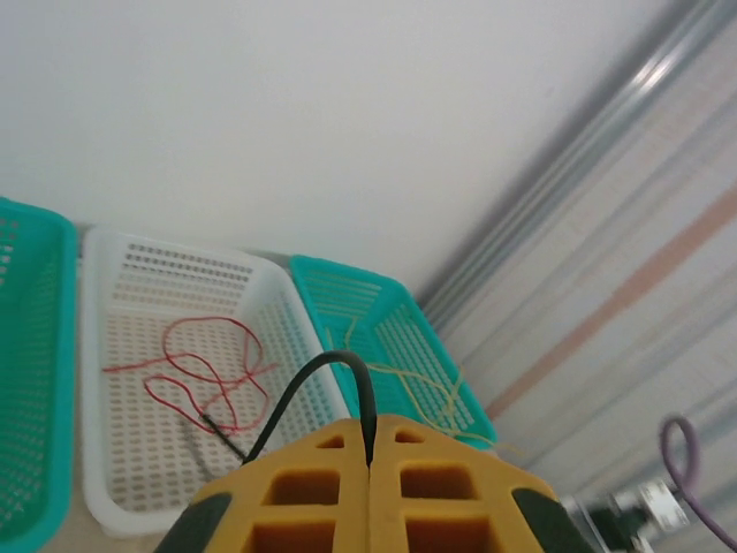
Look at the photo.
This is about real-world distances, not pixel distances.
I'm wondering how far the point at (553, 113) is from the point at (288, 91). Answer in a sentence.
From the point at (288, 91) to the point at (553, 113) it is 53 cm.
I'm trying to figure out if the point at (388, 29) or the point at (324, 311) is closer to the camera. Which? Answer in a sentence.
Of the point at (388, 29) and the point at (324, 311), the shallower in depth is the point at (388, 29).
Is the point at (288, 91) nearer the camera than the point at (176, 426) is? Answer yes or no.
no
Which sits closer to the camera, the point at (28, 157) or the point at (553, 113), in this frame? Answer in a sentence.
In the comparison between the point at (28, 157) and the point at (553, 113), the closer to the camera is the point at (28, 157).
How far apart are the point at (324, 311) and the point at (28, 157) in real space, point to point? Answer in a sentence.
The point at (324, 311) and the point at (28, 157) are 47 cm apart.
Tell me the distance from the viewpoint to the point at (332, 211). Answer in a sentence.
In this image, the depth of the point at (332, 211) is roughly 80 cm.
